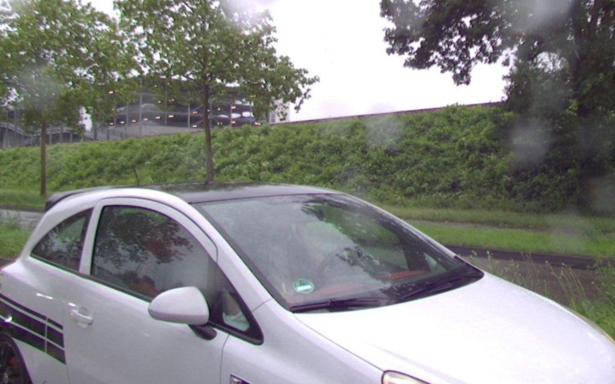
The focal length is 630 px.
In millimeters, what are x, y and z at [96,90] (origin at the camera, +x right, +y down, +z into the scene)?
(-11094, -5268, 34066)

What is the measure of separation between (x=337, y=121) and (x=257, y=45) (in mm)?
26198

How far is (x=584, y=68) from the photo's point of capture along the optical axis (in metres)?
20.6

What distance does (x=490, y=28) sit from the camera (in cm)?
1922

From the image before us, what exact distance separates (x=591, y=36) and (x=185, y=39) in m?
15.4

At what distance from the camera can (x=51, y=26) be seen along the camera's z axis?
106 ft

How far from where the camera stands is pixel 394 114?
142 feet

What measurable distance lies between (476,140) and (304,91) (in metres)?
10.7

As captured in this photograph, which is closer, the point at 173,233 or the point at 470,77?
the point at 173,233

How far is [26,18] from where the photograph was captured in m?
32.5

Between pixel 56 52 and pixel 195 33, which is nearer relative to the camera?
pixel 195 33

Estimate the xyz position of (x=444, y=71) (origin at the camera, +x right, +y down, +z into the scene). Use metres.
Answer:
(5.78, -4.93, 25.57)

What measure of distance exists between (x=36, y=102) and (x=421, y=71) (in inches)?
842

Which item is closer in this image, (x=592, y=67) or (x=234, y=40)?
(x=592, y=67)

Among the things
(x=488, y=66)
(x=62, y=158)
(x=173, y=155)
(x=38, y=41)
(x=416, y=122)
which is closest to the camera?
(x=488, y=66)

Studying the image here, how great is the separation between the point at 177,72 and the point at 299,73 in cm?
484

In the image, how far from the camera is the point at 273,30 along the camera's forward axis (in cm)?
2115

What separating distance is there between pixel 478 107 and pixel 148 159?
31742 millimetres

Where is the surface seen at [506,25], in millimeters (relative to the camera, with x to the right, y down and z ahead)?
(6340, -5161, 19231)

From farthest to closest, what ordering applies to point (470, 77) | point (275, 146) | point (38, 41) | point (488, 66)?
point (275, 146) > point (38, 41) > point (470, 77) > point (488, 66)

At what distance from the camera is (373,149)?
3645cm

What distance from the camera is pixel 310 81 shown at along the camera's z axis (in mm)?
24709

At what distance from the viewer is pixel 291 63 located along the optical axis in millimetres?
24175
